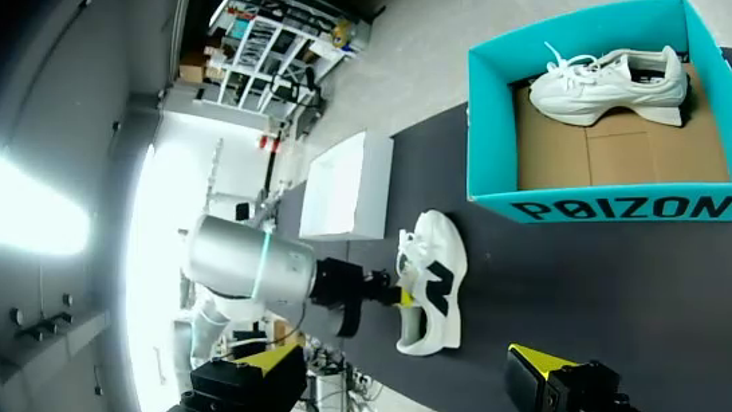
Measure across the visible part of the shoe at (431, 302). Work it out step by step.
True size: about 28.0 cm
Endpoints: (431, 211), (431, 353)
Apparent size = 353 - 211 = 142 px
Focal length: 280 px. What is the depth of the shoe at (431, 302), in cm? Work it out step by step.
Distance from the camera = focal length * true size / apparent size = 280 * 28.0 / 142 = 55.2 cm
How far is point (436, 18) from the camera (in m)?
1.888
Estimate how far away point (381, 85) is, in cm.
235.6
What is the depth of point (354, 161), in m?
0.908
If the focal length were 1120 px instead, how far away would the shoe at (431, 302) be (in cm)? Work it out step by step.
Distance from the camera = focal length * true size / apparent size = 1120 * 28.0 / 142 = 220.8 cm
